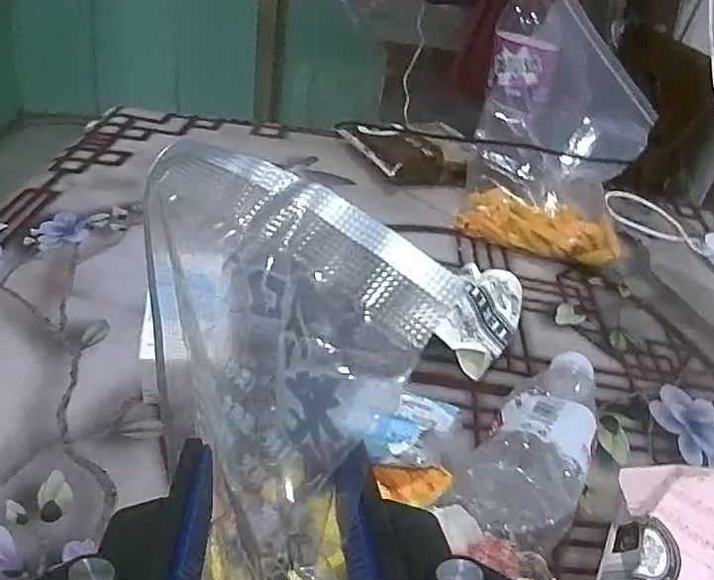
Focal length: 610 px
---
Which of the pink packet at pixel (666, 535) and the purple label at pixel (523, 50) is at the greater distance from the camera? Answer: the purple label
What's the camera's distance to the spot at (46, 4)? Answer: 231.2cm
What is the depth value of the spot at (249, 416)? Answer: 11.8cm
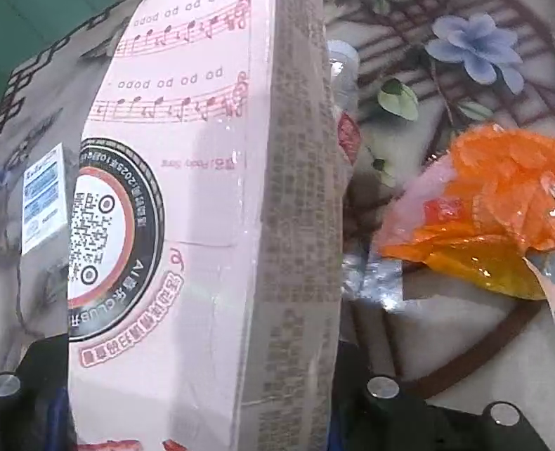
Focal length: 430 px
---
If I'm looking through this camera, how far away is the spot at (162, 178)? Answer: 8.0cm
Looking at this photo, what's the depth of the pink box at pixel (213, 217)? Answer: 7.5cm
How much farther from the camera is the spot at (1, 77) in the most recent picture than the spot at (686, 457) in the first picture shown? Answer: 199.3cm
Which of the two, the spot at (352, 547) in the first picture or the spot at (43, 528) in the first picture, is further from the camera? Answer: the spot at (43, 528) in the first picture
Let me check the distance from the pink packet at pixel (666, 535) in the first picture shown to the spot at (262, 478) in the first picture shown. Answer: 21.2cm
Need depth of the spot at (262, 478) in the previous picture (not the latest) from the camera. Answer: 11.6cm
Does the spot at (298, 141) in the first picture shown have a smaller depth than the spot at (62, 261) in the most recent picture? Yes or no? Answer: no
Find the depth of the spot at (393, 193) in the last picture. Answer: 25.6cm
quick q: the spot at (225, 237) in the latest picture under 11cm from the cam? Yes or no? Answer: yes
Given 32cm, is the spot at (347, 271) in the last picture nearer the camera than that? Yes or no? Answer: yes
